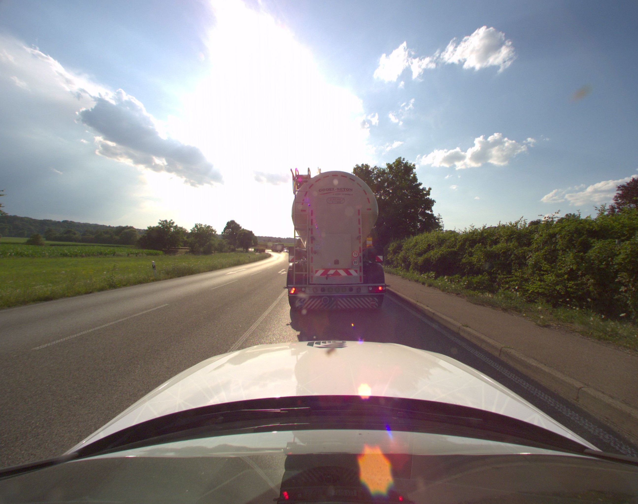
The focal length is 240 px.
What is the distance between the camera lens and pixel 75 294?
8.55 meters

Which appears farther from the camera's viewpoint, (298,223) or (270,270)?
(270,270)

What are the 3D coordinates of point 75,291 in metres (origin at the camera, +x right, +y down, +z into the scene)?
(-9.01, 1.46, 8.69)

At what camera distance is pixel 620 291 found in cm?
422

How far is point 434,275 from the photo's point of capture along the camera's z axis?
10637mm

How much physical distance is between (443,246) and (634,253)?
647 centimetres

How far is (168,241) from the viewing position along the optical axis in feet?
227

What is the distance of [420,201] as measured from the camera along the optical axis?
26.9 metres

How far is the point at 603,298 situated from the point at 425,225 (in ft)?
70.4

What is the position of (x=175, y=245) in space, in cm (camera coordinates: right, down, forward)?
(-4335, -156, 6972)

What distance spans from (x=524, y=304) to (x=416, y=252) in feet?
24.9

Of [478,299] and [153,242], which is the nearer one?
[478,299]

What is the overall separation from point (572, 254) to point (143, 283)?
51.9 feet

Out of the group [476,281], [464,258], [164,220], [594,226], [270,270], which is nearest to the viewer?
[594,226]

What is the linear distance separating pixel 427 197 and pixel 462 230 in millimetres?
21206

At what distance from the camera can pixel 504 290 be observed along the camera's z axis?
698 centimetres

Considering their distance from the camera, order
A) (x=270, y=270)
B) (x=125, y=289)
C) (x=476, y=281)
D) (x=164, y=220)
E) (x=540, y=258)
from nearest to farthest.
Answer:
(x=540, y=258) < (x=476, y=281) < (x=125, y=289) < (x=270, y=270) < (x=164, y=220)

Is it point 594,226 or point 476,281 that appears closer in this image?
point 594,226

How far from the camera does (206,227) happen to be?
247 feet

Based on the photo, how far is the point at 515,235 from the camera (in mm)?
7740

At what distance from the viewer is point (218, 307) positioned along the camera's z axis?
670 centimetres

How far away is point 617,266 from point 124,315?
10.3 meters

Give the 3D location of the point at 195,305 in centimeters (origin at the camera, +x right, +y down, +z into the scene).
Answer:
(-365, 154, 681)
